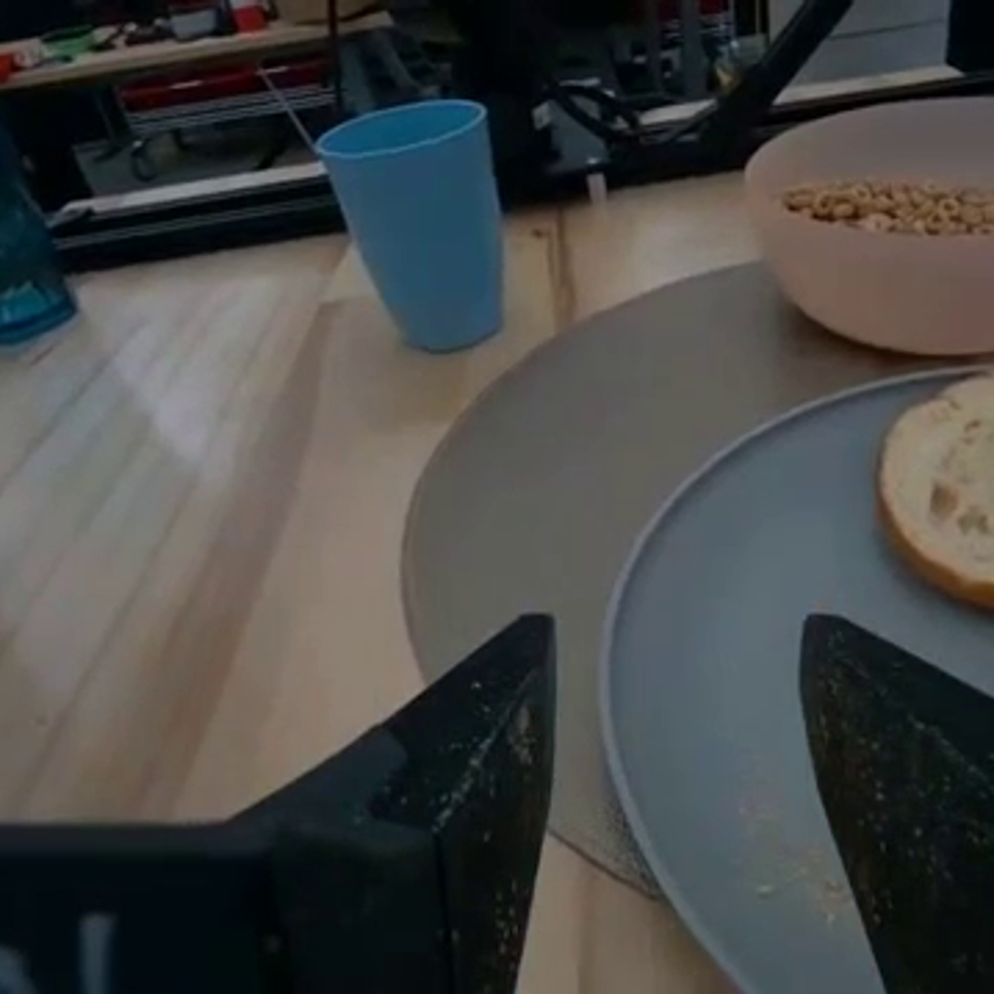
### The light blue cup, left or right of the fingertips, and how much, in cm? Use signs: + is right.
-9.9

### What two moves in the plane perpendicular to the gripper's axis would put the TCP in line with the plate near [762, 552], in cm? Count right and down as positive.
(3.7, 5.6)

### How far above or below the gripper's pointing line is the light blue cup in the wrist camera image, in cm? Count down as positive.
-6.6

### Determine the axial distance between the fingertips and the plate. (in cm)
16.7

